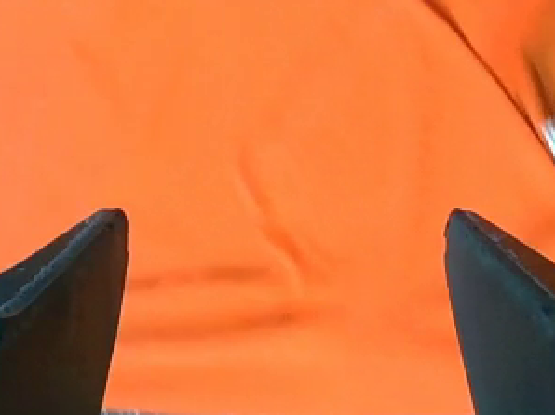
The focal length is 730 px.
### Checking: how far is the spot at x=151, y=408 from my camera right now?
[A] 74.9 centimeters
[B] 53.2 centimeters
B

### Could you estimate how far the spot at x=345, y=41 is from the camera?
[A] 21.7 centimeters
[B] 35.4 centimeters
B

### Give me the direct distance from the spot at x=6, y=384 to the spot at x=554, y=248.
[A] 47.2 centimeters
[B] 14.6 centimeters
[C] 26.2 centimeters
C

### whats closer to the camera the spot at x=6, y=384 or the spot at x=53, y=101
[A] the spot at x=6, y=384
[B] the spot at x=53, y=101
A

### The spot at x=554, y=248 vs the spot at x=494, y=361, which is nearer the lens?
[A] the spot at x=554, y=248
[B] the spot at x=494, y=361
B

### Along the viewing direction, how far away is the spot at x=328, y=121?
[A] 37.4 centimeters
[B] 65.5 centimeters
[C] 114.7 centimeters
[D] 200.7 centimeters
A

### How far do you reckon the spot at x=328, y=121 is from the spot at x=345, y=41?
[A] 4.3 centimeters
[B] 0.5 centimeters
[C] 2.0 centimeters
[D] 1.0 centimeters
A

